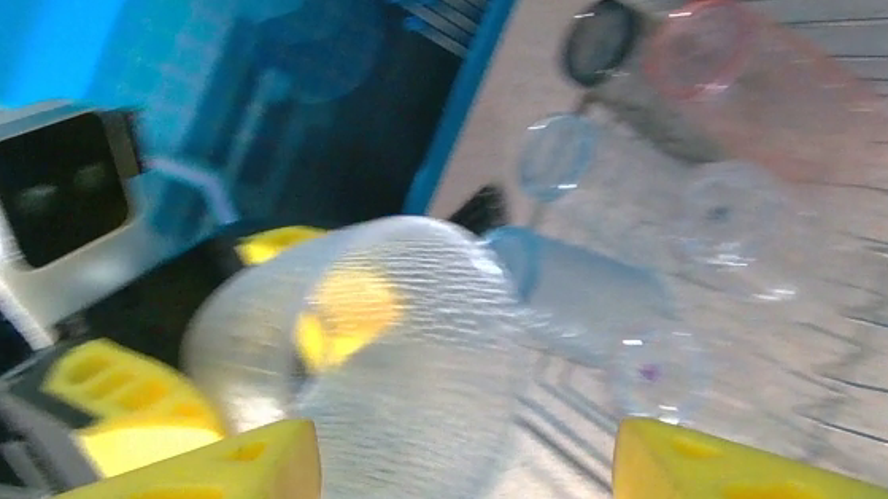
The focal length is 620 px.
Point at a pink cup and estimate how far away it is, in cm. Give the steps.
Pixel: (760, 73)
Opposite edges: (731, 157), (799, 35)
Size in pixels = √((799 − 731)² + (157 − 35)²) = 140 px
Actual size ≈ 7.5 cm
Distance from the camera = focal length × actual size / size in pixels = 620 × 7.5 / 140 = 33.2 cm
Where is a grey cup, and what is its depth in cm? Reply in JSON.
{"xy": [613, 54], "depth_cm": 38.1}
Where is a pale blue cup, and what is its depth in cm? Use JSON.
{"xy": [590, 296], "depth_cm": 40.4}
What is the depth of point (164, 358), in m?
0.18
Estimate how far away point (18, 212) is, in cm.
17.5
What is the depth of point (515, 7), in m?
0.81
